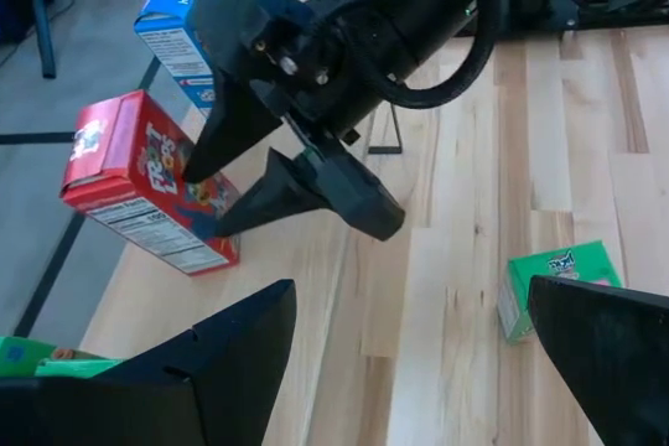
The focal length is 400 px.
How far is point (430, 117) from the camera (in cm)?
54.6
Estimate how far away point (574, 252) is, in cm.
29.7
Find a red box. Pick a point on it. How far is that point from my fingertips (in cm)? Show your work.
Where the fingertips would meet: at (411, 297), depth ≈ 11.0 cm
Red box: at (124, 186), depth ≈ 21.9 cm
Ahead = object depth − fingertip depth = 21.9 − 11.0 = 10.9 cm
Right of the fingertips ≈ -14.8 cm
Down from the fingertips ≈ -4.1 cm
Distance = √(ahead² + right² + down²) = √(10.9² + (-14.8)² + (-4.1)²) = 18.8 cm
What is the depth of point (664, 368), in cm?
6.2
